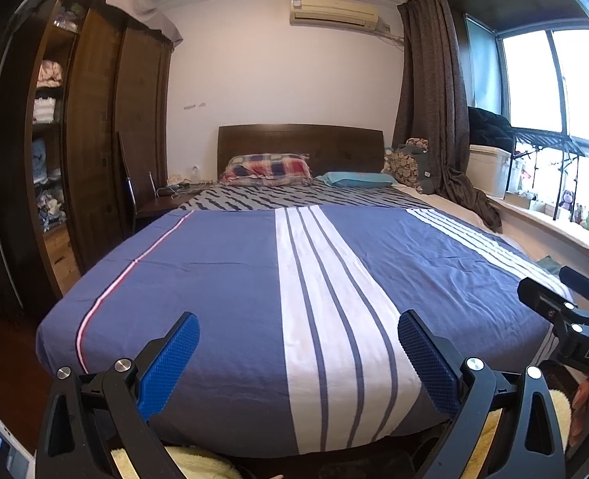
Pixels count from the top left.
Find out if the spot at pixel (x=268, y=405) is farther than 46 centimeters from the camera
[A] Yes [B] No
B

